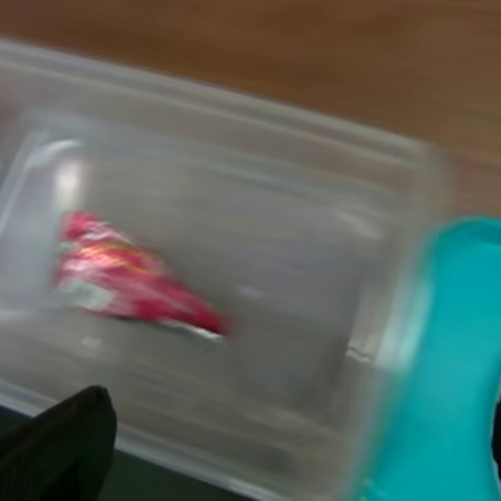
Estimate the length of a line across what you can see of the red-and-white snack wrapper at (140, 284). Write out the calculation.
Actual span ≈ 4.7 cm
Opposite edges: (120, 316), (157, 259)
Apparent span = √((157 - 120)² + (316 - 259)²) = 68 px
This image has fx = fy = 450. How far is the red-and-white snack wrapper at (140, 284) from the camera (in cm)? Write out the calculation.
Depth = focal length × actual span / apparent span = 450 × 4.7 / 68 = 31.1 cm
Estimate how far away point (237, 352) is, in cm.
31.3
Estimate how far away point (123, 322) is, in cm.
32.3
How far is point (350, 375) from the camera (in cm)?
30.5
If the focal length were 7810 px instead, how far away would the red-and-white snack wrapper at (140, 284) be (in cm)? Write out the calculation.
Depth = focal length × actual span / apparent span = 7810 × 4.7 / 68 = 539.8 cm
